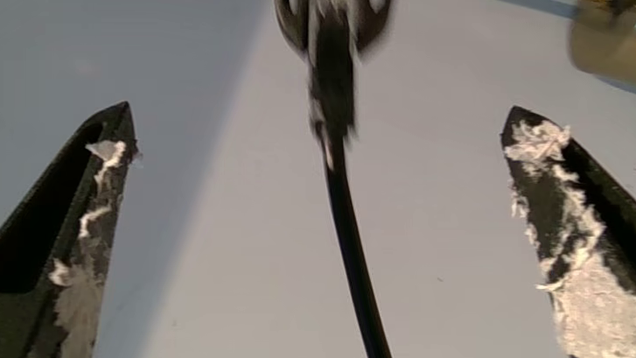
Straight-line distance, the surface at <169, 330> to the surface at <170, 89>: 0.17 metres.
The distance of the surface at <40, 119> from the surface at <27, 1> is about 0.11 metres.
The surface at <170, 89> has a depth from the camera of 0.40 metres.
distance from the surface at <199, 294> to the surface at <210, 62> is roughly 0.17 metres
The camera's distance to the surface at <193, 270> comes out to 0.36 metres.
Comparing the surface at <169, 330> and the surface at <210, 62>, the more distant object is the surface at <210, 62>.
